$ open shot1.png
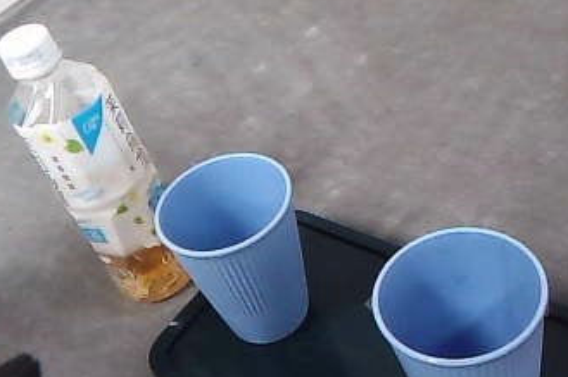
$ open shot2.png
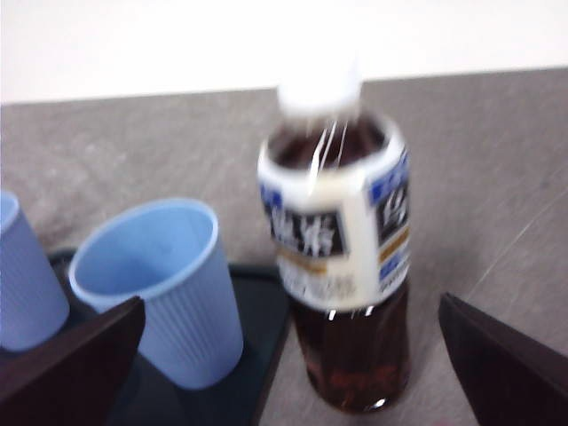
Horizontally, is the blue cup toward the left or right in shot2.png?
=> Left.
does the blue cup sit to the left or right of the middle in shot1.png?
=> Right.
